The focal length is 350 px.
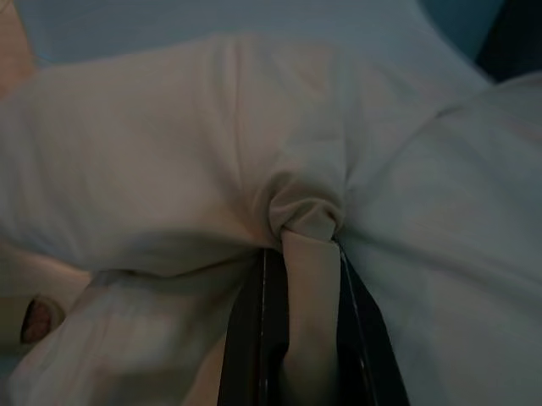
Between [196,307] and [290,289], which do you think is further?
[196,307]

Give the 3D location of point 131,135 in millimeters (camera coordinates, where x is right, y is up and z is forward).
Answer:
(-45, 21, 108)

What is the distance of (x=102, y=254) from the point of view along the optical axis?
0.10 meters

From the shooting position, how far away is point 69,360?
10.1 cm

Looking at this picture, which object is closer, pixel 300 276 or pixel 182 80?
pixel 300 276

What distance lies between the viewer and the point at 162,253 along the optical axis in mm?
97

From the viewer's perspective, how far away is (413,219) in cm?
10.4

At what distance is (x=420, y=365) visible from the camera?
8.4 centimetres

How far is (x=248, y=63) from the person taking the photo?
10.9cm

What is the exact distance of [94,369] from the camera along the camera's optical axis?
9.9cm

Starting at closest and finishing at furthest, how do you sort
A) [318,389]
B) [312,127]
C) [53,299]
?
[318,389]
[312,127]
[53,299]

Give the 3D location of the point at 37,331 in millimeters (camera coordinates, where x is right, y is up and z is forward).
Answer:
(-426, -234, 617)

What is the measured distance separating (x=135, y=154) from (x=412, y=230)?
8.6cm

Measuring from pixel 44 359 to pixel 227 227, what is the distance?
73 millimetres

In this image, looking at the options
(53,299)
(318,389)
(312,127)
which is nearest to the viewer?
(318,389)

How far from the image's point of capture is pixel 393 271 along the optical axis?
0.10m

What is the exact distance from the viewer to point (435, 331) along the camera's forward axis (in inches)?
3.46

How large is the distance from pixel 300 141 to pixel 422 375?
65 millimetres

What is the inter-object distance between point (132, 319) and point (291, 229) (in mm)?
61

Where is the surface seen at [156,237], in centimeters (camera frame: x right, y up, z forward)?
(-3.2, -1.0, 9.5)

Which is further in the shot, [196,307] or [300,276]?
[196,307]

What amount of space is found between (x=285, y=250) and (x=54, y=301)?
750 mm

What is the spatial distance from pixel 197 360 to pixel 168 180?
51 mm
